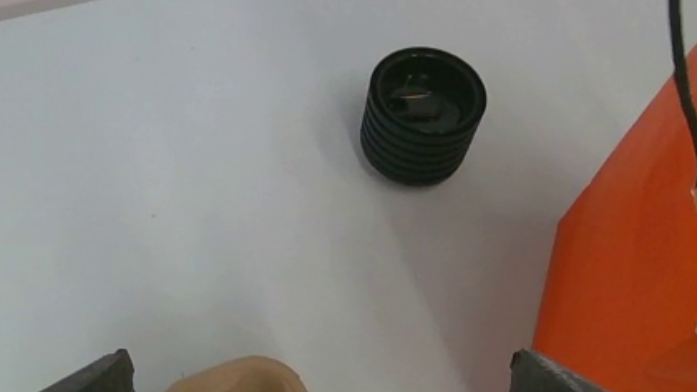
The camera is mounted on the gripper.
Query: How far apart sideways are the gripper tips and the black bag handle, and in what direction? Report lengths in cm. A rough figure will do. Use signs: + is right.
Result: 17
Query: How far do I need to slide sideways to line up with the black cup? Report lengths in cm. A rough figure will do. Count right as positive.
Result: 8
